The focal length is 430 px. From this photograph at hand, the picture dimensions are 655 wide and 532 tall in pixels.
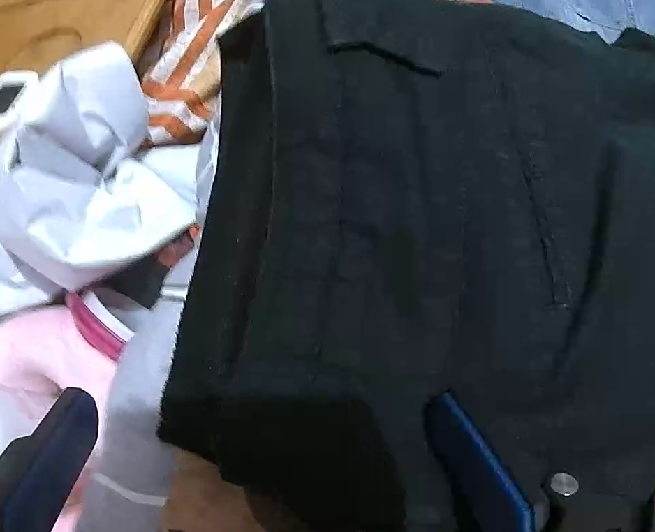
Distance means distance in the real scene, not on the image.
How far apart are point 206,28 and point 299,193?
23.5 centimetres

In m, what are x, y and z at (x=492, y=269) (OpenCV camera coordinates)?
(0.048, 0.001, 0.119)

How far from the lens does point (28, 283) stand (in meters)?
0.233

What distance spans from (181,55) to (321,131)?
20.4 cm

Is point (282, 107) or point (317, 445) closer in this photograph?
point (317, 445)

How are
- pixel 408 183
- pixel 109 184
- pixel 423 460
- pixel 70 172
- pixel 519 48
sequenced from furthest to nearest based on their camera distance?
pixel 109 184 > pixel 70 172 > pixel 519 48 > pixel 408 183 > pixel 423 460

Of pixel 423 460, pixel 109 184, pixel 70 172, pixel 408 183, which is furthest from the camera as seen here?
pixel 109 184

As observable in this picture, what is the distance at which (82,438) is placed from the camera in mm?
90

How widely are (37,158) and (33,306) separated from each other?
120 millimetres

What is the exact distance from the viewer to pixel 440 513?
0.312 ft

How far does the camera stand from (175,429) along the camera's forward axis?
0.121 meters

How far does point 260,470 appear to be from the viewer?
0.110m

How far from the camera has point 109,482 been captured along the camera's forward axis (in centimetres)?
12.9

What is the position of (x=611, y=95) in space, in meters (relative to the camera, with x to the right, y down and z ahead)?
(0.125, -0.072, 0.144)

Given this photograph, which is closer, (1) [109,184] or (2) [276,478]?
(2) [276,478]

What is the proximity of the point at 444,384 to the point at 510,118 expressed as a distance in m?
0.093

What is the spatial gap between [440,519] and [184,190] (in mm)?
202

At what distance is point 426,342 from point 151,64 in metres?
0.262

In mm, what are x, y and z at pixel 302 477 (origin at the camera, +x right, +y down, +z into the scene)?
(-5, 57, 107)

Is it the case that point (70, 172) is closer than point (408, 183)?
No

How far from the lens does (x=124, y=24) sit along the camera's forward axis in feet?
0.742

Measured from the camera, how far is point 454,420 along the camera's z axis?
9.7cm

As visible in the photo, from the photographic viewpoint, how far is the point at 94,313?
0.634ft
